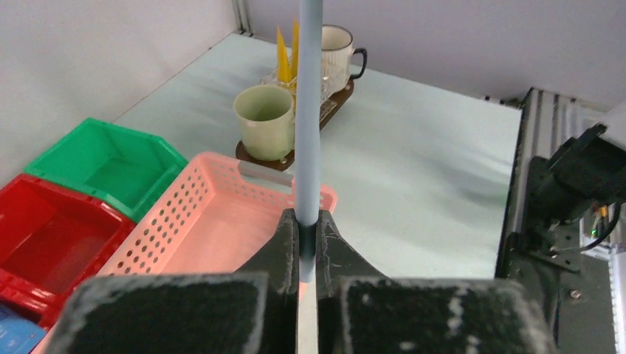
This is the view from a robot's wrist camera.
Question: Between the white mug at pixel (337, 48) and the surface at (362, 235), which is at greater depth?
Answer: white mug at pixel (337, 48)

Question: How much distance separates the camera from the surface at (579, 271), in centimetres? A rough figure will do. Number only.
Answer: 41

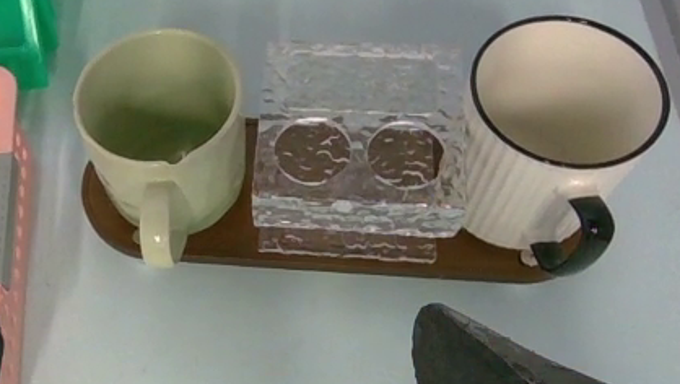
Question: How much distance separates the camera from the dark brown tray at pixel (223, 240), in centimetres? A rough figure will do. Number only.
Answer: 40

